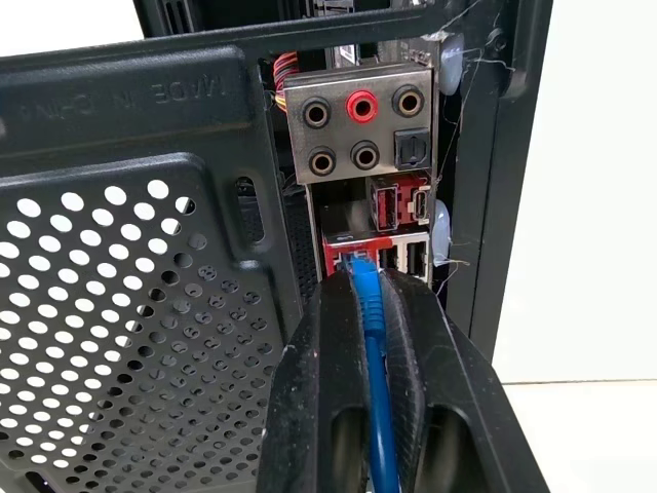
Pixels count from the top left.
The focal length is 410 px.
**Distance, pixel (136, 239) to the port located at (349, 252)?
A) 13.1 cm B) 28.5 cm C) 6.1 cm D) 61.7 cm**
C) 6.1 cm

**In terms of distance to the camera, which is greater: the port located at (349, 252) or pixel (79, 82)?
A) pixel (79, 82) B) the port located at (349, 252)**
B) the port located at (349, 252)

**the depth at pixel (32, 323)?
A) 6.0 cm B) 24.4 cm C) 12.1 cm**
C) 12.1 cm

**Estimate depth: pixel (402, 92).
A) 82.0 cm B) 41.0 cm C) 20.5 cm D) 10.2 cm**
D) 10.2 cm

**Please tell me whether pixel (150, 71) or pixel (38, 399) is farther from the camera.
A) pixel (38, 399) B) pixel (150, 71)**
A) pixel (38, 399)

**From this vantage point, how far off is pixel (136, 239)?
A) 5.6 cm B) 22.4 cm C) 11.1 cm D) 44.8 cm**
C) 11.1 cm

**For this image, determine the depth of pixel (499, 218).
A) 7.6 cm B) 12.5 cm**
B) 12.5 cm

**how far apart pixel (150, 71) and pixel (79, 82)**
1.6 cm

